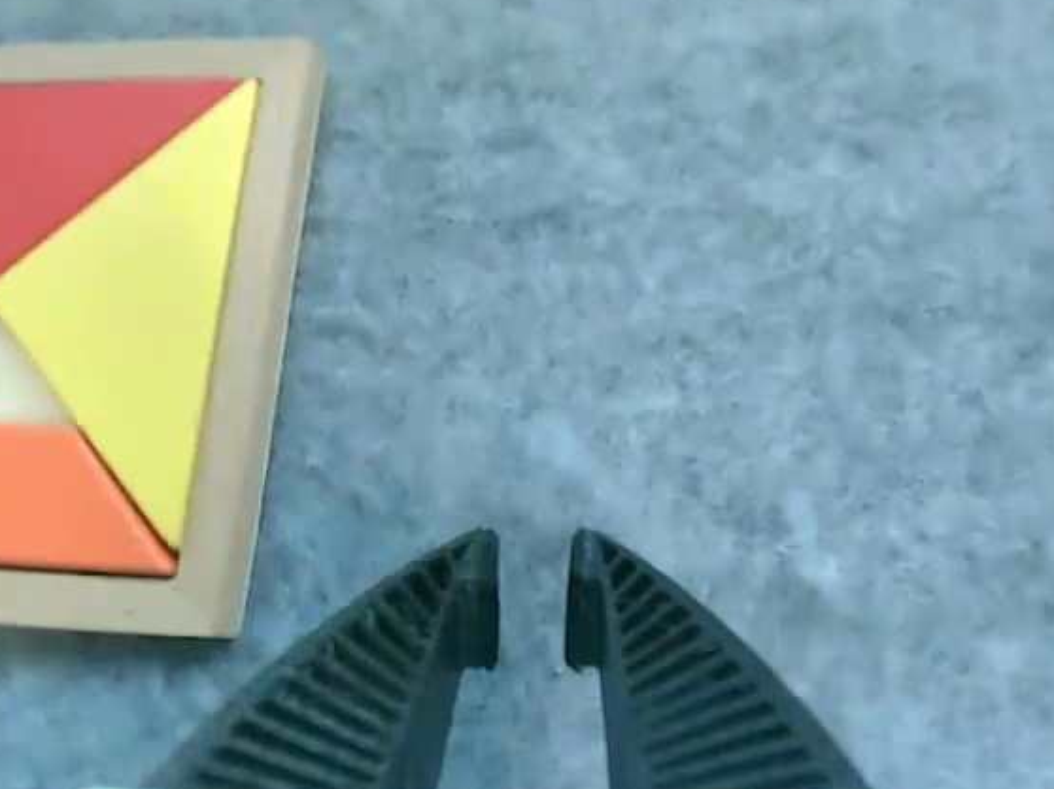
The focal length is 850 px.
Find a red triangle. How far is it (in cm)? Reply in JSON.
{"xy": [21, 153], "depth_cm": 17.6}
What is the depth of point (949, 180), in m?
0.16
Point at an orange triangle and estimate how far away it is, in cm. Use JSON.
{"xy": [21, 497], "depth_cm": 15.3}
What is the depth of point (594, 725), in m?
0.14
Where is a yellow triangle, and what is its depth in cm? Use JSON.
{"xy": [112, 304], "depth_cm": 16.3}
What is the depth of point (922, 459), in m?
0.15
